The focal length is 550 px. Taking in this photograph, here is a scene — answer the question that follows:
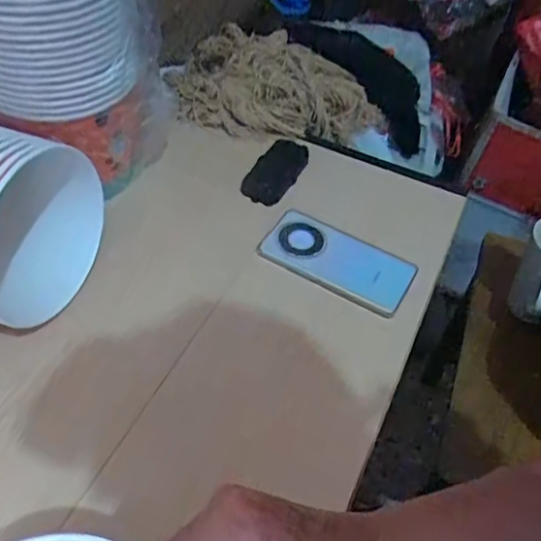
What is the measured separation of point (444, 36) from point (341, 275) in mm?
1087

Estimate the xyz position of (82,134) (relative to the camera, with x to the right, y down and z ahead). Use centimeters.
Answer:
(-19.5, -14.2, 57.3)

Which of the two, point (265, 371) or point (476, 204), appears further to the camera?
point (476, 204)

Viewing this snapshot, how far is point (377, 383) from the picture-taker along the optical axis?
1.753 feet

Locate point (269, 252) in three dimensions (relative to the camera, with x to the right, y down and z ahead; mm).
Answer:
(-2, -20, 611)

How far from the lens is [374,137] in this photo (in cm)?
82.4

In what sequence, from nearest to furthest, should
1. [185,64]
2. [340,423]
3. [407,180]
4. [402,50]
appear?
[340,423] → [407,180] → [185,64] → [402,50]

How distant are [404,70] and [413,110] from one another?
100mm

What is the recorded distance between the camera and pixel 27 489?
44.3cm

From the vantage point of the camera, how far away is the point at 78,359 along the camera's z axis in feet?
1.846

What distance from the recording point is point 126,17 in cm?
50.0

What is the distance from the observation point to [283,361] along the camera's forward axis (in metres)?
0.551

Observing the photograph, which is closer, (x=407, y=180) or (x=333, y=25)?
(x=407, y=180)

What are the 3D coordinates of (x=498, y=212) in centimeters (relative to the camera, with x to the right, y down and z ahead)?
(52.4, -13.2, 126.2)

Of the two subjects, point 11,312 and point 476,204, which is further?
point 476,204

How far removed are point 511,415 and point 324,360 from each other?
0.313 metres

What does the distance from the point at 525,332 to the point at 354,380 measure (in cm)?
32.0

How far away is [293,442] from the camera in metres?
0.554

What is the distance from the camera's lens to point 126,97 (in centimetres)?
56.6

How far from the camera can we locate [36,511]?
0.432m

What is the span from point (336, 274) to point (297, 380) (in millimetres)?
123

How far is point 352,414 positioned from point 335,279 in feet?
0.466

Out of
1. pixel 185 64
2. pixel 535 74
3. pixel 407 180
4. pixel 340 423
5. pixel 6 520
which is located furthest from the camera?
pixel 535 74
